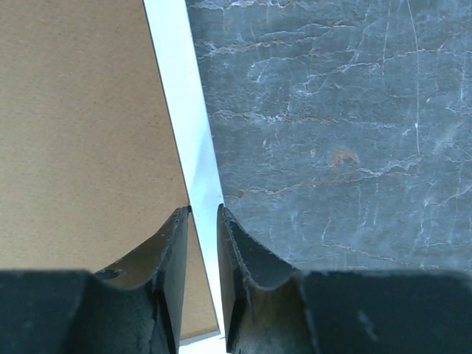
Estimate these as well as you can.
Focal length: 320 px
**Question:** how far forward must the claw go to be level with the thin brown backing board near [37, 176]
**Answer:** 2.4 centimetres.

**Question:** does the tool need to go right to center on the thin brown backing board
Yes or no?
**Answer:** No.

